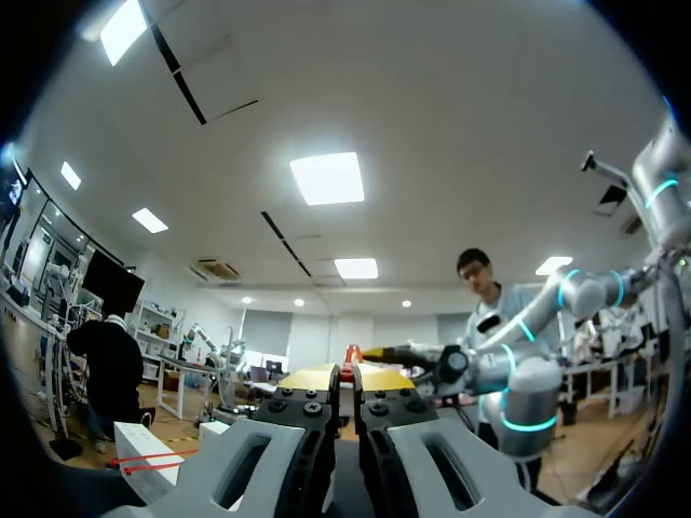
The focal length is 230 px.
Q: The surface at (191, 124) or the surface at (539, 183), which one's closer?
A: The surface at (191, 124)
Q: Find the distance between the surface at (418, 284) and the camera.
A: 3.99 m
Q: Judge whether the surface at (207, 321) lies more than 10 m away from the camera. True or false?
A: False
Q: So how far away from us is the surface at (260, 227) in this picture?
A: 2.71 m
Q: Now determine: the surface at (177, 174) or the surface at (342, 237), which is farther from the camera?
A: The surface at (342, 237)
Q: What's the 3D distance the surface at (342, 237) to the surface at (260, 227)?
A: 1.06 m
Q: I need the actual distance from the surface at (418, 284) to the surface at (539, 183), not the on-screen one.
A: 2.73 m
